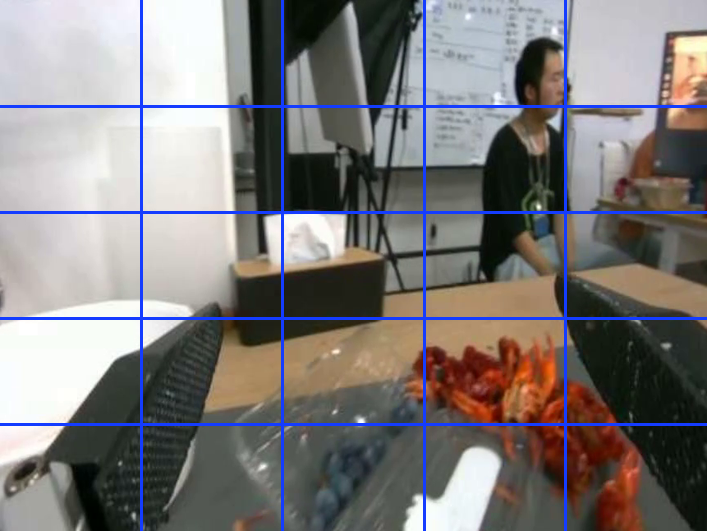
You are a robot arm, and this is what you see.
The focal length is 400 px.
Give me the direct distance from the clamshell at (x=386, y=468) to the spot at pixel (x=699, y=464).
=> Around 0.30 m.
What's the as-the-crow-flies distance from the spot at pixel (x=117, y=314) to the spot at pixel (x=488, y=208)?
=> Around 1.84 m.
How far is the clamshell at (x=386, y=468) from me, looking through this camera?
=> Around 0.35 m.
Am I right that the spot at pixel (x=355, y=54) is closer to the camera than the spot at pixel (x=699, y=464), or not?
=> No.
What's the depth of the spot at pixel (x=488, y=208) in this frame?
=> Around 1.99 m.
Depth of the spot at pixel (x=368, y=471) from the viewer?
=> Around 0.34 m.
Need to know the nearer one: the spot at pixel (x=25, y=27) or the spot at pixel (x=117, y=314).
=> The spot at pixel (x=117, y=314).
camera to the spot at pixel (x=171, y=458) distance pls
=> Around 0.09 m.
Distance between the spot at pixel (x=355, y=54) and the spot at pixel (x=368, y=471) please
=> Around 0.99 m.
